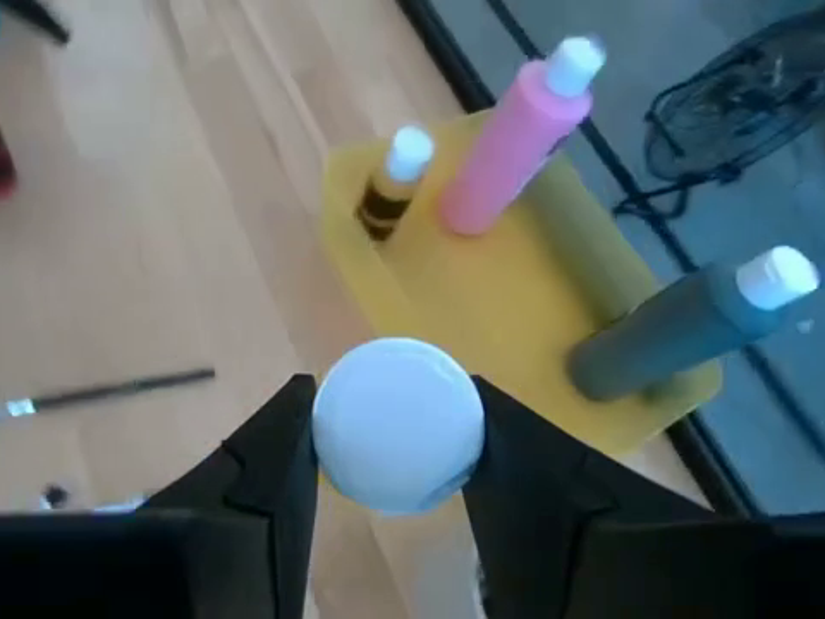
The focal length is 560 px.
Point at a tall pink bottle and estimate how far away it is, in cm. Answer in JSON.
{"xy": [542, 109], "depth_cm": 33.3}
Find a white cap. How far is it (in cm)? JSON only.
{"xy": [397, 410], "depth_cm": 8.6}
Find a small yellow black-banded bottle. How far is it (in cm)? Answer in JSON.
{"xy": [394, 183], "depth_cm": 35.9}
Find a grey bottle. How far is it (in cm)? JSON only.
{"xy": [717, 310], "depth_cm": 30.1}
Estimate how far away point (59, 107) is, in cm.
41.2
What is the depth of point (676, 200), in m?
1.830
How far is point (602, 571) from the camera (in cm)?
5.6
